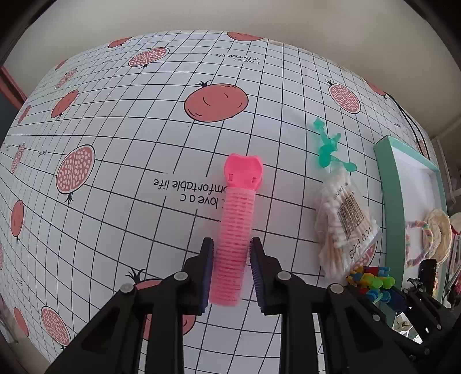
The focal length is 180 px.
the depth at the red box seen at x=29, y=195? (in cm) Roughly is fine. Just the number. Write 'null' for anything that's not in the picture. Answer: null
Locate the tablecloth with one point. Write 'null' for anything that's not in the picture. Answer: x=115, y=201
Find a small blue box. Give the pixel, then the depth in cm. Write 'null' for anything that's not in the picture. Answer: null
